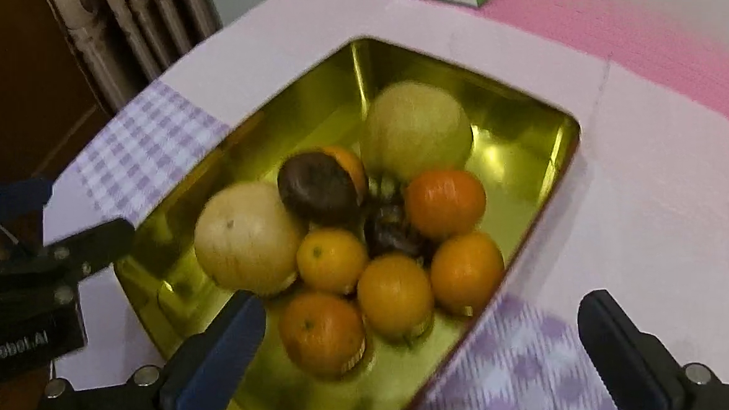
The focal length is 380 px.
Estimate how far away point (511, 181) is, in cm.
23.8
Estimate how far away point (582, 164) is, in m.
0.25
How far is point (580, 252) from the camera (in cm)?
20.7
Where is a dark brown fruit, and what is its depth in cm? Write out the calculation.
Location: (315, 184)
Edge pixels: (278, 188), (355, 188)
Size in pixels = 355 - 278 = 77 px
Actual size: about 3.8 cm
Distance from the camera = focal length * actual size / size in pixels = 380 * 3.8 / 77 = 18.8 cm
